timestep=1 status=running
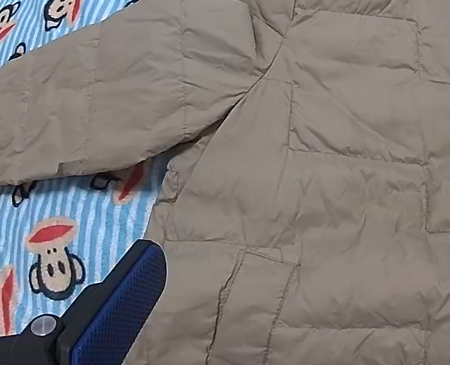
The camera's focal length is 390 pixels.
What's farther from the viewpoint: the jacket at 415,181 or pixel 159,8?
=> pixel 159,8
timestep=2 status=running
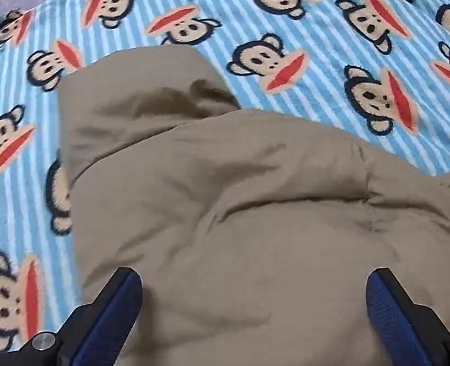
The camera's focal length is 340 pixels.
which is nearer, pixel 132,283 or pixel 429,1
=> pixel 132,283
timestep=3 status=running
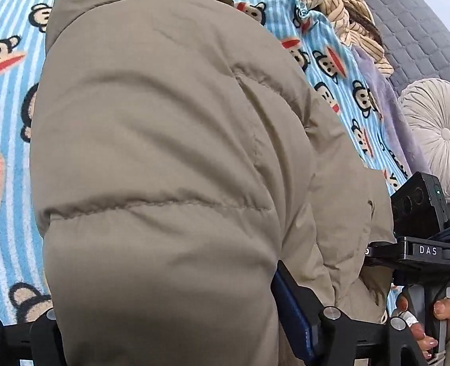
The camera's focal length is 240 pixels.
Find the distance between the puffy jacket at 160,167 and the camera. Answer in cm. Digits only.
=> 6.6
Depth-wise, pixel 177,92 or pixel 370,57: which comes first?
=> pixel 177,92
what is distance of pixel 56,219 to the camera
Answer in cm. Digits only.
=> 5.6
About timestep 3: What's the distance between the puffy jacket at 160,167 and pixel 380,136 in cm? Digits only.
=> 62.5
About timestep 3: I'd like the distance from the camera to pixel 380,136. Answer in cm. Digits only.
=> 51.9
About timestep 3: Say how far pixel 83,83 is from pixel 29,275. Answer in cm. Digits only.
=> 15.9
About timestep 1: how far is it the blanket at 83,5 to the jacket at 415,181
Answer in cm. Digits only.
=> 40.6
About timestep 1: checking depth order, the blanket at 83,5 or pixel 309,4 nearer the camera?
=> pixel 309,4
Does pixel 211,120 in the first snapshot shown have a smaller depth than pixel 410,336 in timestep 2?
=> No
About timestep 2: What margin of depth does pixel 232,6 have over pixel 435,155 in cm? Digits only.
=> 10.5
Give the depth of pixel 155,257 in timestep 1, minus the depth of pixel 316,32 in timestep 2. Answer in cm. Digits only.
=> -21.3
